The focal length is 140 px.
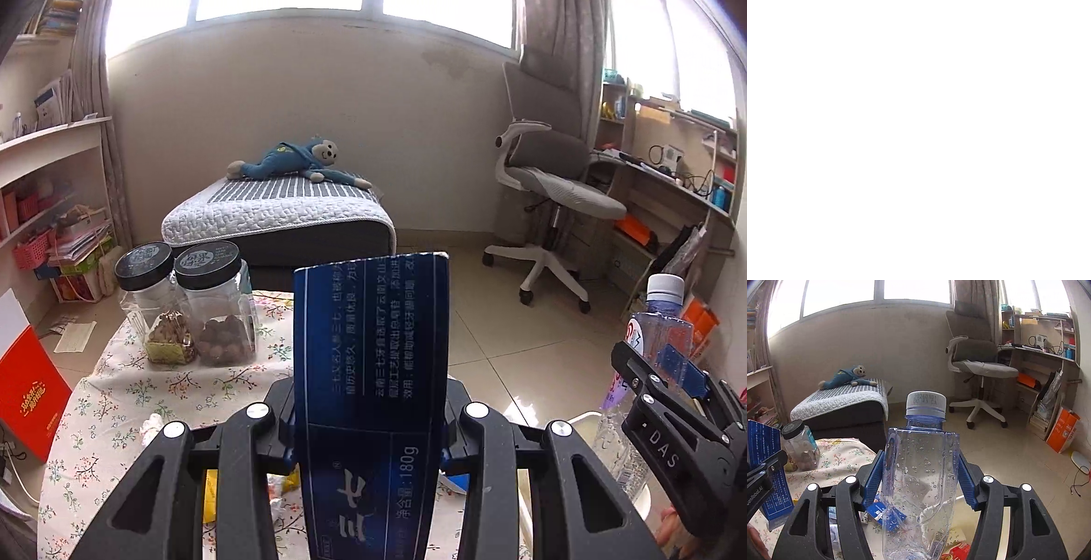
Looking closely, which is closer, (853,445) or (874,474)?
(874,474)

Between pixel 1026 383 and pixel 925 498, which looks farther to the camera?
pixel 1026 383

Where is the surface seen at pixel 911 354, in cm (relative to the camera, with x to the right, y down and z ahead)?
(-6.7, -58.5, 115.9)

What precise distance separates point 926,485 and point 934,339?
4.363ft

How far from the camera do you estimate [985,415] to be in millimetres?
1217

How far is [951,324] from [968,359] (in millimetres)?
359

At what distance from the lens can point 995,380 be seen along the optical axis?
128.5 centimetres

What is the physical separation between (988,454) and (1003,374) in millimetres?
572

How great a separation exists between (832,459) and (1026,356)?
1808mm

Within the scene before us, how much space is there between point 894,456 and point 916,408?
39 mm

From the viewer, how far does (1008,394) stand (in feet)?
4.056

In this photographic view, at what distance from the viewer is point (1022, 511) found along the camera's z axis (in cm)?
4.5

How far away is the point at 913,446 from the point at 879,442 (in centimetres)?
68.8

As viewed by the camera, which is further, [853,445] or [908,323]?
[908,323]

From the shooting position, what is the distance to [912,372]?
123.6 cm

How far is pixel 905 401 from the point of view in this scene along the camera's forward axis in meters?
1.345

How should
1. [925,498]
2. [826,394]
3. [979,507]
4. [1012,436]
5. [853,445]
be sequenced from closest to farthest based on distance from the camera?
[979,507], [925,498], [853,445], [826,394], [1012,436]

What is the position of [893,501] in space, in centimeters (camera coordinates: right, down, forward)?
(-1.9, 5.8, 8.6)

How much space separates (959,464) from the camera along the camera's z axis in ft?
0.319

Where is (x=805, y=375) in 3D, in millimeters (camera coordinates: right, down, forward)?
(-1045, -399, 910)

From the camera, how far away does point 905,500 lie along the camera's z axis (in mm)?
84

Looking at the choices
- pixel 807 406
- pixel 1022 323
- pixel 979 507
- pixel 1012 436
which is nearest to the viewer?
pixel 979 507

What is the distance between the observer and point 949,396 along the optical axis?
4.809 ft
